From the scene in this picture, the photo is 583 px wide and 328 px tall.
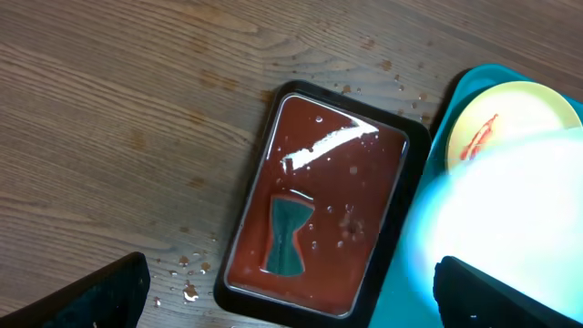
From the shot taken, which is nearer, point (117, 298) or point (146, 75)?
point (117, 298)

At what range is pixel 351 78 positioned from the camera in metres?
0.365

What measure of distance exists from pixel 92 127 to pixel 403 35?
389mm

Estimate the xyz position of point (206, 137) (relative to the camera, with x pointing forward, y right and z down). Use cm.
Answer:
(35.4, -10.3, -3.3)

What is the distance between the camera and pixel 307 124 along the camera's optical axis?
359 mm

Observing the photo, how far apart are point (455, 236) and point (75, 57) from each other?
51.4cm

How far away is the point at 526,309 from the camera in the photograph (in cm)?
6.2

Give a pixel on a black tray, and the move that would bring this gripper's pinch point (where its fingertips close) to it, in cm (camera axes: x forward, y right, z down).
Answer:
[247,229], offset (26.6, -5.4, 4.5)

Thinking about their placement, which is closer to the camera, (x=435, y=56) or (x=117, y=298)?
(x=117, y=298)

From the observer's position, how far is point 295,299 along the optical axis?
1.226ft

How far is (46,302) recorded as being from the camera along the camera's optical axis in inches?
2.43

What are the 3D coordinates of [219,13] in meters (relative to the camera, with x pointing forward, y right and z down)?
(0.346, -0.085, -0.178)

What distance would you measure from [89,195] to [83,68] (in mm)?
147

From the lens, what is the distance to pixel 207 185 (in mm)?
358

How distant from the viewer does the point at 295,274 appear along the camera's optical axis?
1.216 ft

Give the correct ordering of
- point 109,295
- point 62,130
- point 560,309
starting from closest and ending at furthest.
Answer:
point 109,295 → point 62,130 → point 560,309

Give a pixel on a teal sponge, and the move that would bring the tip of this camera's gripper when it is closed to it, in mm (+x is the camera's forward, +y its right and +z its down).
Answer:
(287, 236), offset (265, -5, 53)

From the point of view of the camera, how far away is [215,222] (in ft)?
1.186

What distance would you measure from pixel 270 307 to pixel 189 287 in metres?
0.102
